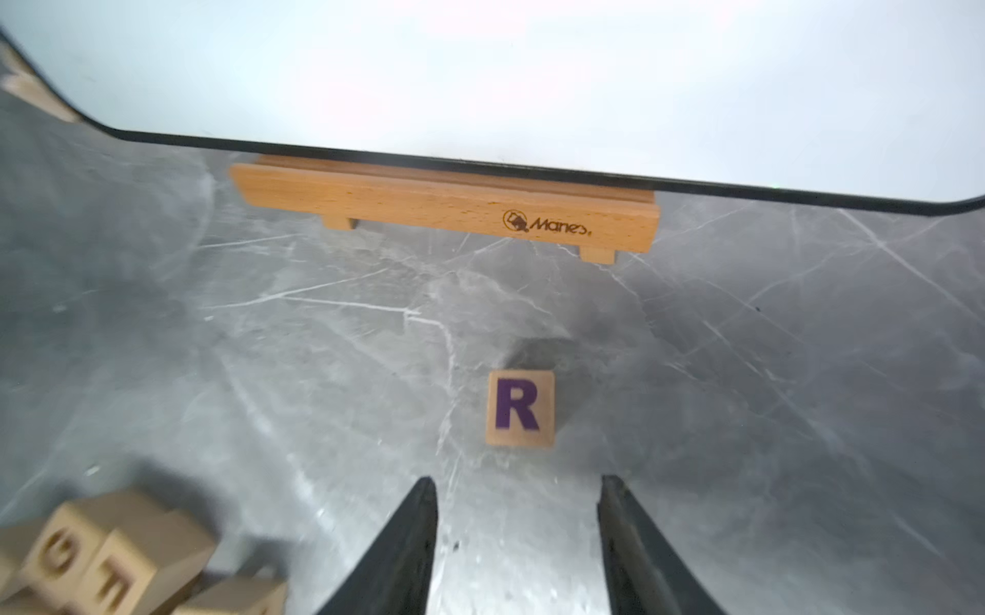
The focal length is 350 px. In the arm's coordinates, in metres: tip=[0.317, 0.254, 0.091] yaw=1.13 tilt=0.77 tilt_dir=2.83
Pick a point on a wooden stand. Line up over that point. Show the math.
Wooden stand: at (600, 219)
Spot straight below the gripper: (528, 461)
Offset right in the image ≈ 0.033 m
Offset up in the image ≈ 0.089 m
Image right, in the arm's axes = (cos(yaw), sin(yaw)) = (cos(1.13), sin(1.13)) = (0.427, 0.904)
Image up, in the arm's axes = (-sin(yaw), cos(yaw)) = (-0.904, 0.427)
Move = offset right × image right + offset up × image up = 0.033 × (0.427, 0.904) + 0.089 × (-0.904, 0.427) = (-0.066, 0.068) m
Target = tip + move = (0.317, 0.254) + (-0.066, 0.068) = (0.251, 0.322) m
Distance to move = √((-0.066)² + 0.068²) = 0.095 m
Lined up before moving (within 0.02 m)? 0.095 ≥ 0.02, so no
